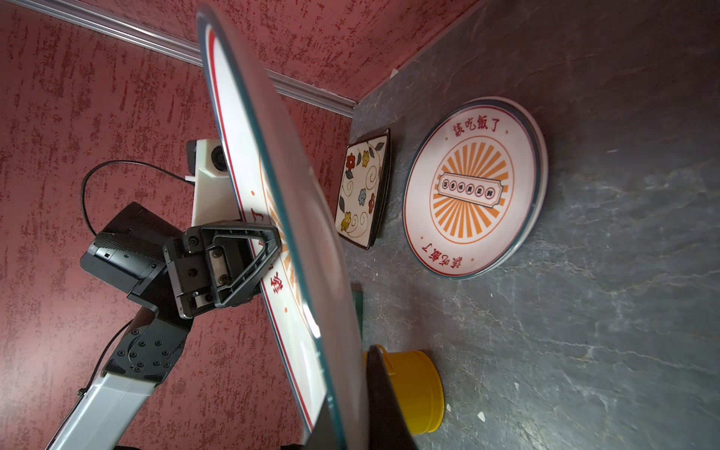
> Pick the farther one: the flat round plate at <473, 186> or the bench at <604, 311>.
That's the flat round plate.
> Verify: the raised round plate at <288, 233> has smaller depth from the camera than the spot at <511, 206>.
Yep.
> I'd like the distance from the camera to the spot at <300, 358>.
Depth: 16.7 centimetres.
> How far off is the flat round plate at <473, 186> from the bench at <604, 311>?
Around 16.1 centimetres, point to point.
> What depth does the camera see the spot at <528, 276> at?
Around 24.7 centimetres.
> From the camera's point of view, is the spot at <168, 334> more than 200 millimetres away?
Yep.
